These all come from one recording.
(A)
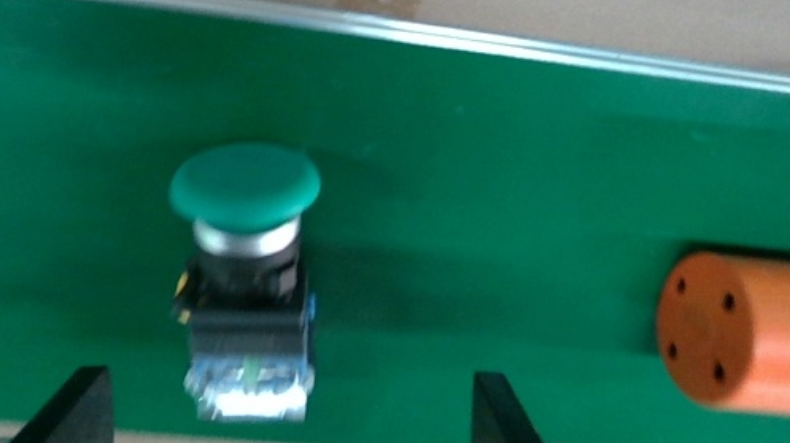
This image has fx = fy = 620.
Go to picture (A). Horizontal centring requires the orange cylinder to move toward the left.
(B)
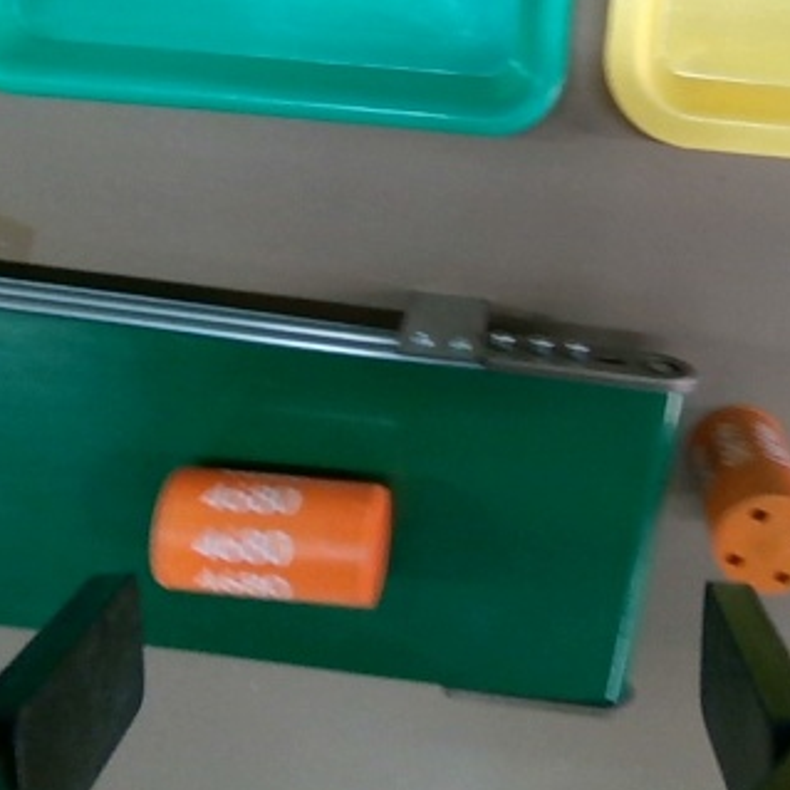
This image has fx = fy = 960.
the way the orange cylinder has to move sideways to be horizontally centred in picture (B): right.
